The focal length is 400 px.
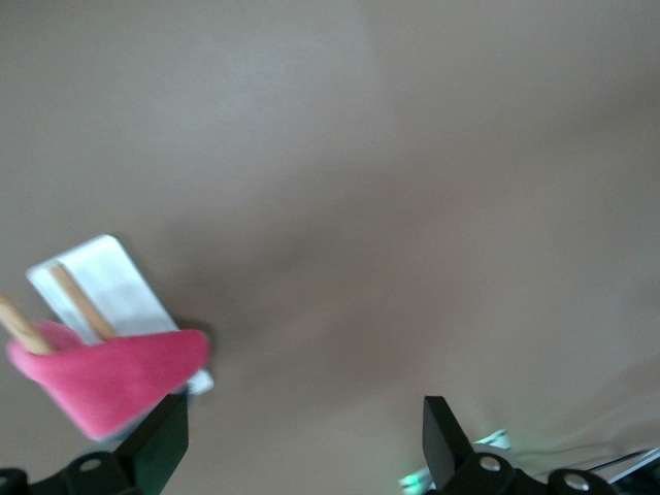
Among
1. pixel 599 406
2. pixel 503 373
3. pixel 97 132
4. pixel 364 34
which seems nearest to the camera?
pixel 97 132

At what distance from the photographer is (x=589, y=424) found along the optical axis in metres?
0.736

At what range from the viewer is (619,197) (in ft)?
2.027

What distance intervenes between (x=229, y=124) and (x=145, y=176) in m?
0.116

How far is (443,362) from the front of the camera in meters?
0.628

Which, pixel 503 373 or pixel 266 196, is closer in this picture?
pixel 266 196

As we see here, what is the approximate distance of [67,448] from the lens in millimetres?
534

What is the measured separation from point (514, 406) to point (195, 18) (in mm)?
743

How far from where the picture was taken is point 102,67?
1.411 feet

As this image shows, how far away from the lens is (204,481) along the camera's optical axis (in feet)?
1.944

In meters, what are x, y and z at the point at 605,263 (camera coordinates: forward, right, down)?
(0.646, 0.444, 0.019)

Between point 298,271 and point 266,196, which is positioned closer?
point 266,196

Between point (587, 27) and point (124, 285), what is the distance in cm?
69.4

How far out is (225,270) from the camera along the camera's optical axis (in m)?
0.517

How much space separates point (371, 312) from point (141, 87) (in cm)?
40.6

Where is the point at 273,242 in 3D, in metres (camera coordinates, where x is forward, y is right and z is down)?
(0.521, -0.077, -0.012)

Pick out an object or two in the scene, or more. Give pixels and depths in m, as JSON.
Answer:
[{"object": "base plate", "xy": [114, 284], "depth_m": 0.490}, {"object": "towel", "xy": [107, 371], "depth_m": 0.399}]

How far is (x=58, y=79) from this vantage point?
42.5 centimetres
